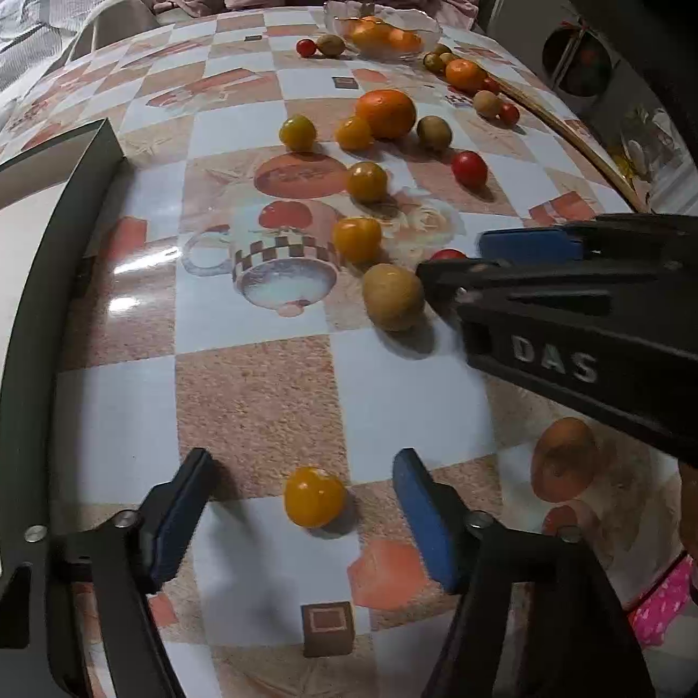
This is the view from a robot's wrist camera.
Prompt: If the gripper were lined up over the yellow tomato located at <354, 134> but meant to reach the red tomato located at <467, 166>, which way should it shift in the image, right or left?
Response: Right.

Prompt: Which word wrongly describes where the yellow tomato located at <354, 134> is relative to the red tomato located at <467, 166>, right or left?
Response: Right.

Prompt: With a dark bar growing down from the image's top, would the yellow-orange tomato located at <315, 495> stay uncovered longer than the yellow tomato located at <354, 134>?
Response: Yes.

